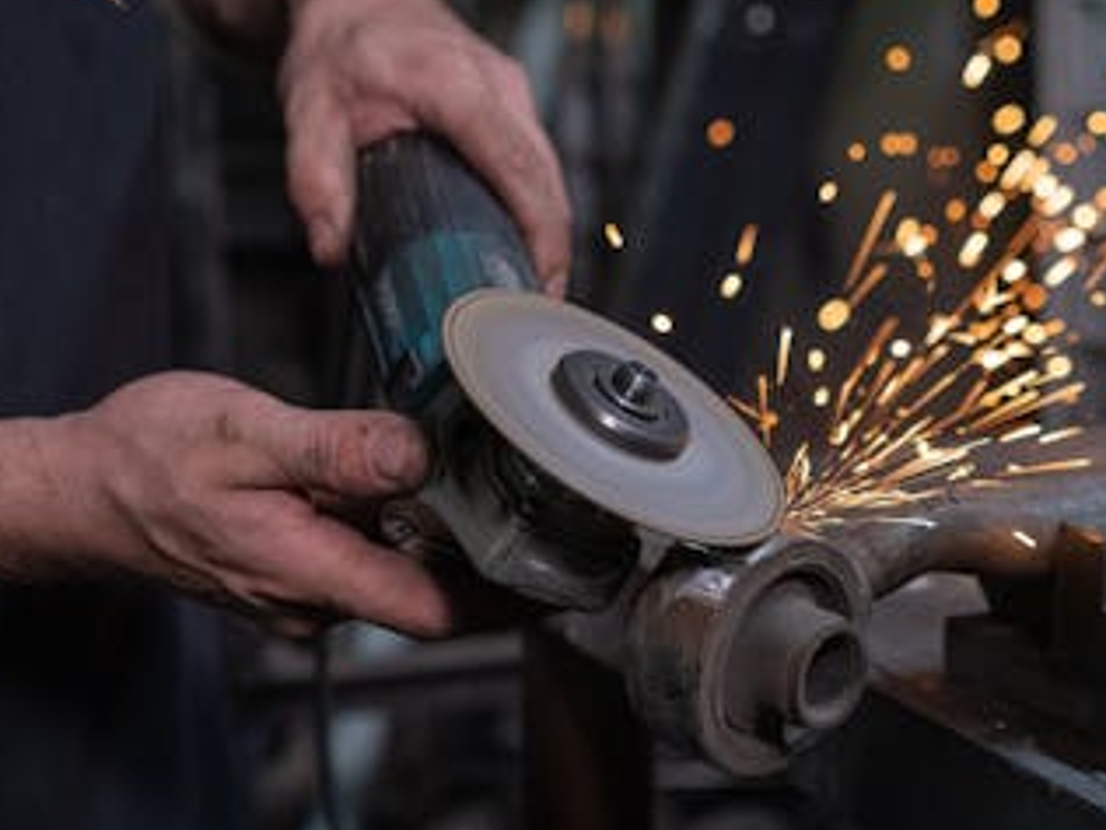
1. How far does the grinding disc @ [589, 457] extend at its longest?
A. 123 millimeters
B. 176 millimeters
A. 123 millimeters
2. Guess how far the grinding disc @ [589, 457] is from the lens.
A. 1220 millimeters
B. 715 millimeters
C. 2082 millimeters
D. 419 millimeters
A. 1220 millimeters
